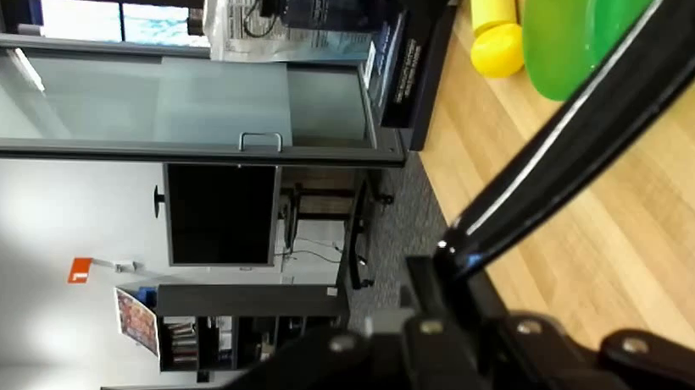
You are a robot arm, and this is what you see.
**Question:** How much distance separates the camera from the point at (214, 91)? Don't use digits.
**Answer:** three thousand eight hundred eighty-three millimetres

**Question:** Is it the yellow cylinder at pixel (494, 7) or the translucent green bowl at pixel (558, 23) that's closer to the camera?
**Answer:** the translucent green bowl

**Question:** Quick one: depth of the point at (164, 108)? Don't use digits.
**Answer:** three thousand six hundred sixty-five millimetres

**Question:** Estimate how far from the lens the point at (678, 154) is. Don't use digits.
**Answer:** three hundred sixty-seven millimetres

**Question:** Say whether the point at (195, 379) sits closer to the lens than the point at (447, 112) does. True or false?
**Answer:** false

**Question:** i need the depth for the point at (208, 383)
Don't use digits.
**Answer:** five thousand three hundred eighty-six millimetres

